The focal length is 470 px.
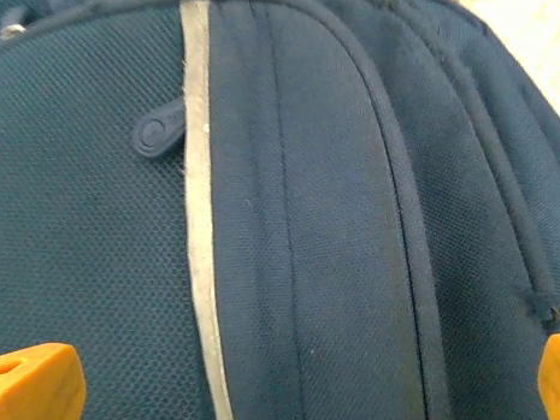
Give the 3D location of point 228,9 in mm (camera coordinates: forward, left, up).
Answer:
(149, 17, 65)

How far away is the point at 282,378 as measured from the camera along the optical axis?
125 mm

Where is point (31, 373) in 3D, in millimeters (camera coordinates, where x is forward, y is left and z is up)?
(82, 42, -28)

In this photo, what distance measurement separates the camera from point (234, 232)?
13.1 cm

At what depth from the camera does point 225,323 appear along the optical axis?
125mm

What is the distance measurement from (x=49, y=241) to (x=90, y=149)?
3.1 cm

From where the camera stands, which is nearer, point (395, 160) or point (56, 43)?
point (395, 160)

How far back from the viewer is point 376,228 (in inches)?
5.00

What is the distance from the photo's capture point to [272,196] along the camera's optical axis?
5.34 inches

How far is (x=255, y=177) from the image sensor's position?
0.14 metres

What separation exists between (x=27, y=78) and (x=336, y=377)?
0.462ft

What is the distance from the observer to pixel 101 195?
5.72 inches

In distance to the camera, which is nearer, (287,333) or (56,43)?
(287,333)

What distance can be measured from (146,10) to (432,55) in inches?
3.78

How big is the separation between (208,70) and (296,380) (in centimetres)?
9.4

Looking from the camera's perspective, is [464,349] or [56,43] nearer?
[464,349]

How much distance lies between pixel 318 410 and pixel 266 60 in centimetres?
10.2

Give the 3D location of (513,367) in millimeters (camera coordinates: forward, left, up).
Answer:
(124, -63, -42)

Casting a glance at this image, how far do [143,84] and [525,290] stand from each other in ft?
0.42

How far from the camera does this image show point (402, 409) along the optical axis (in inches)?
4.67

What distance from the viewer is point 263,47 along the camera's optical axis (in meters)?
0.15
